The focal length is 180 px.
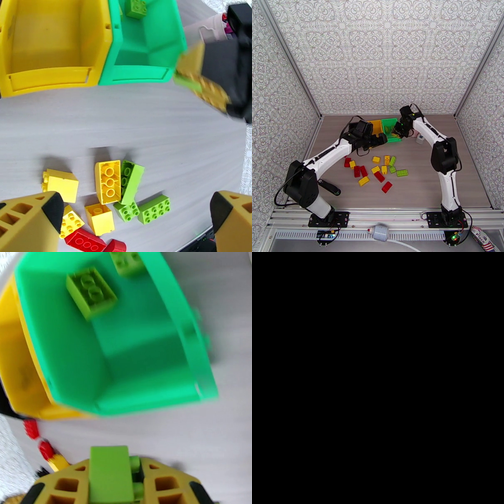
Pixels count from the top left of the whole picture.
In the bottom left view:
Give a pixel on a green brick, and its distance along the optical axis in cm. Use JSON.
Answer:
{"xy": [109, 472], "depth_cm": 6.8}

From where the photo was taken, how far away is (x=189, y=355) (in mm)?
79

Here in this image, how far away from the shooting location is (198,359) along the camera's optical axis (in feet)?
0.257

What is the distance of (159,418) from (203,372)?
0.384 ft

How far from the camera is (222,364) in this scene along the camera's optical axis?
0.453ft

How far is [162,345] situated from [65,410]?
13.2cm

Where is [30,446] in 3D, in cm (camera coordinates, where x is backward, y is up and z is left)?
(-45.4, -21.7, 29.9)

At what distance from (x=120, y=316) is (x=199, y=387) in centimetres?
10.6

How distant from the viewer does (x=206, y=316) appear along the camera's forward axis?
0.431 feet

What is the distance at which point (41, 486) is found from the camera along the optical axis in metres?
0.055

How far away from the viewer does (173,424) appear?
184 mm

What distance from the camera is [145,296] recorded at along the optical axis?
5.77 inches

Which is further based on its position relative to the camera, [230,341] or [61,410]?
[61,410]

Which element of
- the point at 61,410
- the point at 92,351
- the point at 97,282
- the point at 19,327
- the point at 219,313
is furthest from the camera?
the point at 19,327

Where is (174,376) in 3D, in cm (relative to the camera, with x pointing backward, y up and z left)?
(-13.5, 0.1, -3.8)

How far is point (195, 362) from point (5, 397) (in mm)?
344

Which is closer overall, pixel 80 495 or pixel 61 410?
pixel 80 495

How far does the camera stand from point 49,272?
142mm
